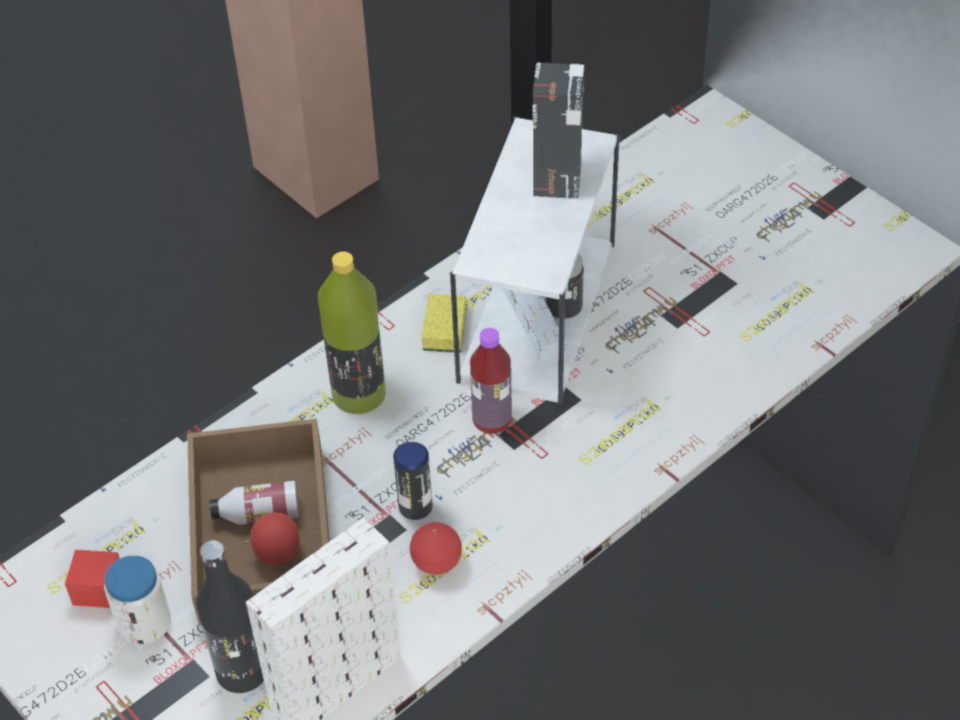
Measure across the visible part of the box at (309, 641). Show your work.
Real size ≈ 21.1 cm
Endpoints: (263, 674), (392, 582)
Size in the image = √((392 − 263)² + (674 − 582)²) = 158 px
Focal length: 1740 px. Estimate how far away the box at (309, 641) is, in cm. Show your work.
Depth = focal length × real size / size in the image = 1740 × 21.1 / 158 = 232.4 cm
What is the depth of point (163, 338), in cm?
412.0
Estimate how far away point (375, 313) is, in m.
2.64
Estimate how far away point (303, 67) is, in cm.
401.4
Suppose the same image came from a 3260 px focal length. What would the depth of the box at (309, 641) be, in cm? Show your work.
Depth = focal length × real size / size in the image = 3260 × 21.1 / 158 = 435.4 cm
